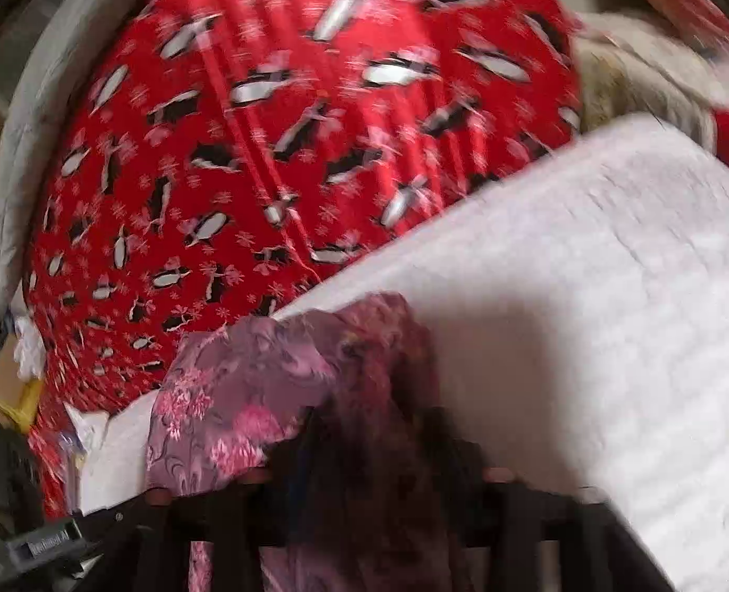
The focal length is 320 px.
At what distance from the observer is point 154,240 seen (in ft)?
0.857

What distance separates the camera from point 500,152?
22.9 cm

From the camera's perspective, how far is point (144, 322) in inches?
13.22

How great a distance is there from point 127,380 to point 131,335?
14.3cm

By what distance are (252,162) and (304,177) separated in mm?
43

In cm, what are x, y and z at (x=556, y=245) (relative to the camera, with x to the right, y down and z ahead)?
(9.3, -2.7, 13.6)

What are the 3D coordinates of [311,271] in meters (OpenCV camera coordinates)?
(-0.051, -0.024, 0.307)

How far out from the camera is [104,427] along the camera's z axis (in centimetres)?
48.5

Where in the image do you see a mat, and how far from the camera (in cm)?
(260,156), 22.4 cm

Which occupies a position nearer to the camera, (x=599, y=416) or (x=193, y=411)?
(x=599, y=416)

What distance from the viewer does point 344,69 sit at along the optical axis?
18.5cm

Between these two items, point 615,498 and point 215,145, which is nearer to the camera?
point 615,498

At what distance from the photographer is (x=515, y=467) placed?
0.093 meters

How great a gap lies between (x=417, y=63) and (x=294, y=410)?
22.9 centimetres

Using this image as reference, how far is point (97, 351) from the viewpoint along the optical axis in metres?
0.363

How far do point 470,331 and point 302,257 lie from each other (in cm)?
19.5

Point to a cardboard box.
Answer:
(13, 392)

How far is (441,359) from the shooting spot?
0.140m

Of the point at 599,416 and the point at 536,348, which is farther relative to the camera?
the point at 536,348
